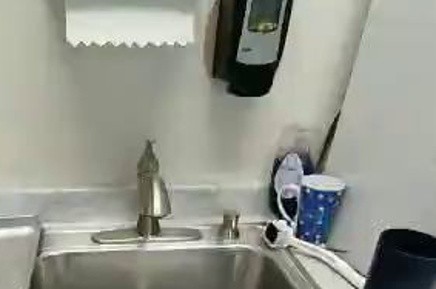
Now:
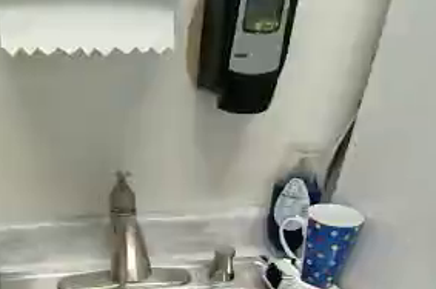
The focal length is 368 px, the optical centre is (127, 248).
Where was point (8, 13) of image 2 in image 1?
[73, 15]
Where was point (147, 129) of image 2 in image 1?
[169, 110]
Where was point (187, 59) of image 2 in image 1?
[203, 52]
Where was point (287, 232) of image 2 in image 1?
[284, 200]
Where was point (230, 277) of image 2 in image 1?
[235, 235]
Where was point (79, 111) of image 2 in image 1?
[115, 94]
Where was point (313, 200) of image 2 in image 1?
[306, 171]
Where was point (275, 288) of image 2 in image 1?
[272, 243]
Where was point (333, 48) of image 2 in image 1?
[325, 45]
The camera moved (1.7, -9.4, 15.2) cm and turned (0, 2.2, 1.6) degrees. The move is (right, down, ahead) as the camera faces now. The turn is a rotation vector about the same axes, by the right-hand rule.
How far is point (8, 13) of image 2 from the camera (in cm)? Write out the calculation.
Same point in image 1: (73, 15)
Lens distortion: small
Corrected for the turn = (73, 15) rotated by (0, -2.2, -1.6) degrees = (52, 15)
Disparity in x = 52 - 8 = 44 px
Pixels from centre = 52 - 127 = -75 px
Depth = (focal length * move right - pixels from centre * move ahead) / disparity = (368 * 1.7 - (-75) * 15.2) / 44 = (625.6 - (-1140)) / 44 = 1765.6 / 44 = 40.1 cm
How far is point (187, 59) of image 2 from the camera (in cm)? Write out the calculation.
Same point in image 1: (203, 52)
Lens distortion: small
Corrected for the turn = (203, 52) rotated by (0, -2.2, -1.6) degrees = (183, 52)
Disparity in y = 52 - 59 = -7 px, too small to triangulate
Estimated depth: about 62.5 cm
